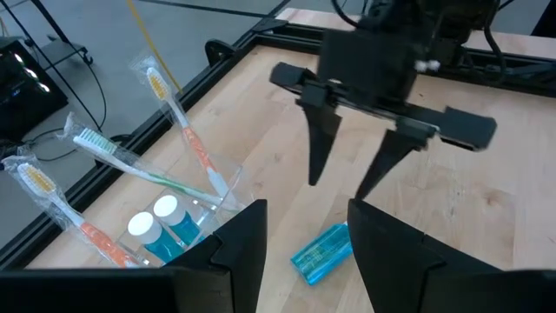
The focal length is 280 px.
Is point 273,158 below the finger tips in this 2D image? No
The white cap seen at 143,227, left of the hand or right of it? Left
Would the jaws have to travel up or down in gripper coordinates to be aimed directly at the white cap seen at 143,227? Down
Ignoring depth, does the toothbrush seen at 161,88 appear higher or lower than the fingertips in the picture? Higher
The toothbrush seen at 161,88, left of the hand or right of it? Left
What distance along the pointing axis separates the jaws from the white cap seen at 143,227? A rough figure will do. 11 cm
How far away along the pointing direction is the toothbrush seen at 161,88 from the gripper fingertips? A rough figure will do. 17 cm
